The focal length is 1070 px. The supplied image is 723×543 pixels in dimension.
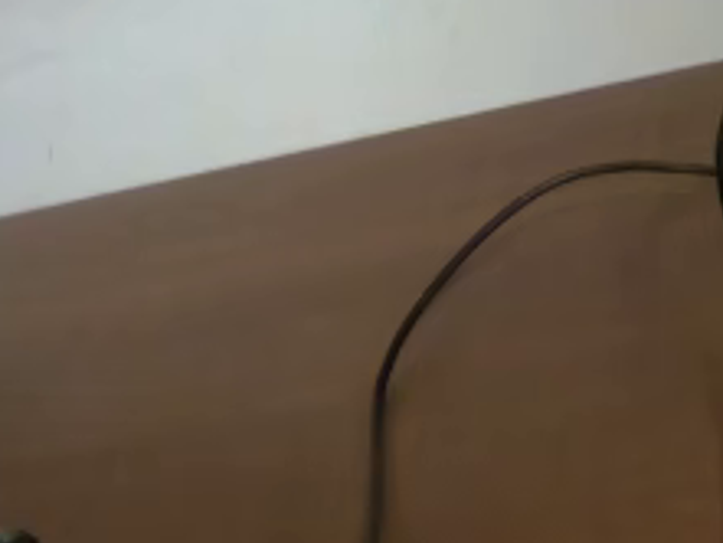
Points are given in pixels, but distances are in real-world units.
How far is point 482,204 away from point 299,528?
211 millimetres

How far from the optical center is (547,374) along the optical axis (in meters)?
0.41

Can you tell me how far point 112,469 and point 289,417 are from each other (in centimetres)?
7.2

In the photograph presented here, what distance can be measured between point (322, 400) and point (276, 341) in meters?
0.06

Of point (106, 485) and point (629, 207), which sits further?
point (629, 207)

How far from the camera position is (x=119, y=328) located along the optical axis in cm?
54.9

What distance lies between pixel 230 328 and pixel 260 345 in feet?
0.09

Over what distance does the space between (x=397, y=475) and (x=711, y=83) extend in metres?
0.31

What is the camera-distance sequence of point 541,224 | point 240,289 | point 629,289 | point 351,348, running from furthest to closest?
point 240,289 → point 541,224 → point 351,348 → point 629,289

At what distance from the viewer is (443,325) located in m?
0.46

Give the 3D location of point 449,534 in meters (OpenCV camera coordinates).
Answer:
(0.030, 0.086, 0.354)

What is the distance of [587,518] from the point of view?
0.34m

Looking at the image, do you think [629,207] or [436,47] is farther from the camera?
[436,47]

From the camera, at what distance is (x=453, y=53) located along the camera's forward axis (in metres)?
0.62

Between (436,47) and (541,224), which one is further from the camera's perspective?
(436,47)

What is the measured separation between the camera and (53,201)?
715 mm

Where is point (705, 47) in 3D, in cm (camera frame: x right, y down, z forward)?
(19.9, -13.0, 58.7)

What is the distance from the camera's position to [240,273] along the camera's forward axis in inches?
21.99

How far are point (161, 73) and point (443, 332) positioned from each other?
0.29 metres

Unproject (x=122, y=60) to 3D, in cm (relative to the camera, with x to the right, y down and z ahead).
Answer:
(-13.6, -12.5, 65.4)

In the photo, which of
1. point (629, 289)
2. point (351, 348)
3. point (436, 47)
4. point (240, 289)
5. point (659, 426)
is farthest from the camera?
point (436, 47)

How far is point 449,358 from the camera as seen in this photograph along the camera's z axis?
437 millimetres

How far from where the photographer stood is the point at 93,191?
707 mm
